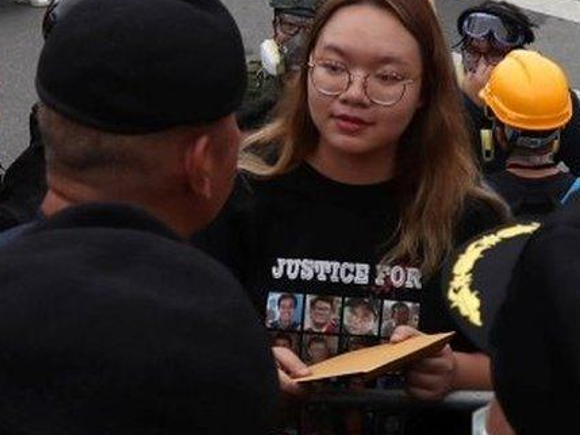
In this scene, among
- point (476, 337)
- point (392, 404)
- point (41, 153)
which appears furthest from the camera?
point (41, 153)

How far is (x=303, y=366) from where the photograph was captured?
104 inches

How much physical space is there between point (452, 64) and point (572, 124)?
2074 millimetres

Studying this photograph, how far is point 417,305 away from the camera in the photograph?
2.88m

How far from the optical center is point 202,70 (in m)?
2.23

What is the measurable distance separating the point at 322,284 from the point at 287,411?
0.32 meters

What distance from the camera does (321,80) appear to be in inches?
118

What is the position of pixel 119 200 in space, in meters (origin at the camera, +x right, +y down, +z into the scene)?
(-0.31, -0.03, 2.23)

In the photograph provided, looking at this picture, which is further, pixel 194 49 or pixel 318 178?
pixel 318 178

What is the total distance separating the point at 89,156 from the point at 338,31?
3.17 ft

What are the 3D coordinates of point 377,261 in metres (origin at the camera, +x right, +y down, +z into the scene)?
(0.20, 0.10, 2.85)

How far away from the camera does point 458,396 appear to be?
260 centimetres

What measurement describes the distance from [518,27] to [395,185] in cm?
300

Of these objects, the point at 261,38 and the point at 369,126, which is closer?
the point at 369,126

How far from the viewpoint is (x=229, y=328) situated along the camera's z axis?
1362mm

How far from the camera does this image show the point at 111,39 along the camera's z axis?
220cm

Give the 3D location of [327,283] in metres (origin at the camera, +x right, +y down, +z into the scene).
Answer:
(0.09, 0.15, 2.87)

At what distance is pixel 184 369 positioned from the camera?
131 centimetres

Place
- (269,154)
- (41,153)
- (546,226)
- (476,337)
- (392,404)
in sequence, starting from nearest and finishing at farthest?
(546,226)
(476,337)
(392,404)
(269,154)
(41,153)

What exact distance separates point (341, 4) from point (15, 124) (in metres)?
6.12

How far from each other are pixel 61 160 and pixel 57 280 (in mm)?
922

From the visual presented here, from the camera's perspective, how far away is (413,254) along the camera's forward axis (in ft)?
9.29

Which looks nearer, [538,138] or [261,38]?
[538,138]
